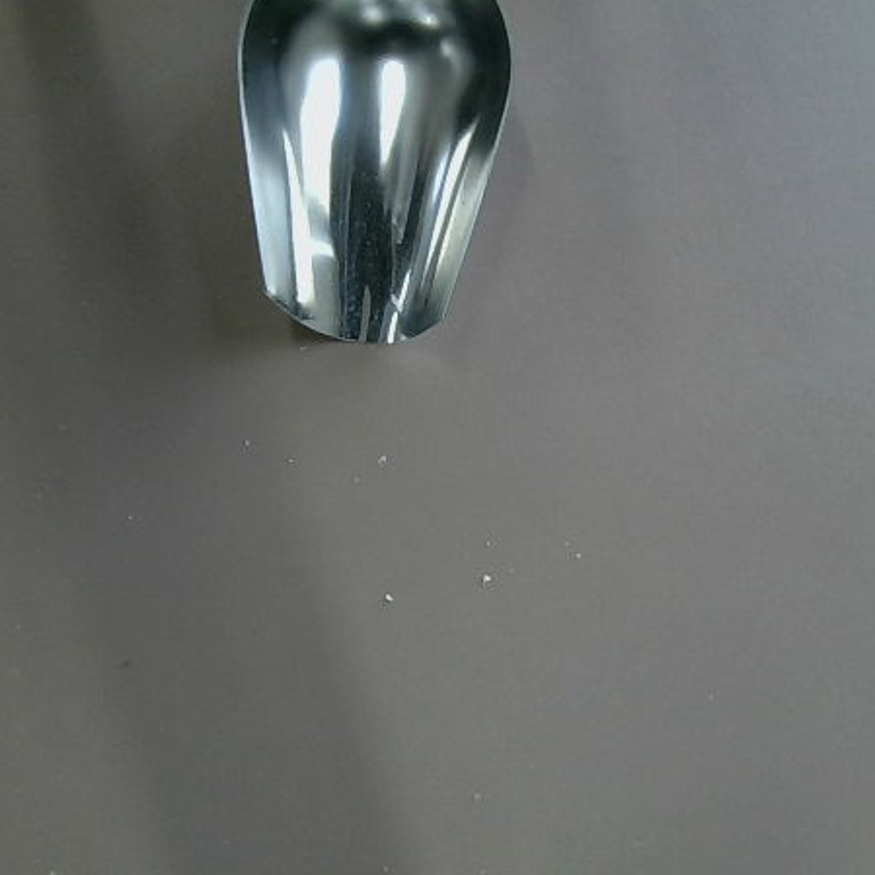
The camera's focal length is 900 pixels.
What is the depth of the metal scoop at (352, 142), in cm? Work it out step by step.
True span ≈ 9.1 cm
Edge pixels: (244, 142), (497, 142)
Apparent span = 497 − 244 = 253 px
Depth = focal length × true span / apparent span = 900 × 9.1 / 253 = 32.4 cm
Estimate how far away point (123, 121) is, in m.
0.35
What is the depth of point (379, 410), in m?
0.36
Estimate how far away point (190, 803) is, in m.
0.36
